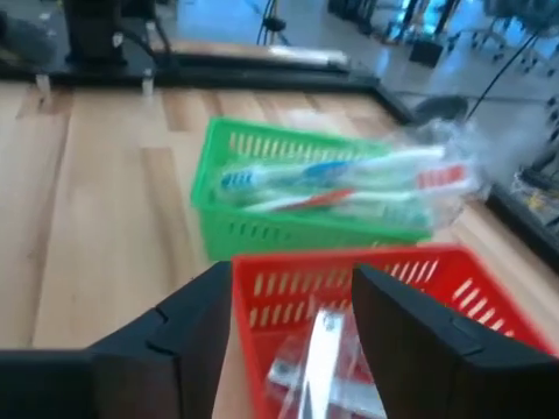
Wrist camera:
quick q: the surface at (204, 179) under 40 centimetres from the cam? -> Yep.
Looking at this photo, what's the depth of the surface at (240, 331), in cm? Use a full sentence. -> Measured from the camera, the surface at (240, 331) is 16 centimetres away.
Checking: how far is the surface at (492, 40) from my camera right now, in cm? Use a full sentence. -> The surface at (492, 40) is at a depth of 431 centimetres.
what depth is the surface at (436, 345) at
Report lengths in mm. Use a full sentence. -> From the lens, the surface at (436, 345) is about 66 millimetres away.
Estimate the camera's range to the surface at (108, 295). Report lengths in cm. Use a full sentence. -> The surface at (108, 295) appears at a camera distance of 22 centimetres.
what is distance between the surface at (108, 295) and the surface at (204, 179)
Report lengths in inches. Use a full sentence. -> As the crow flies, the surface at (108, 295) to the surface at (204, 179) is 4 inches.
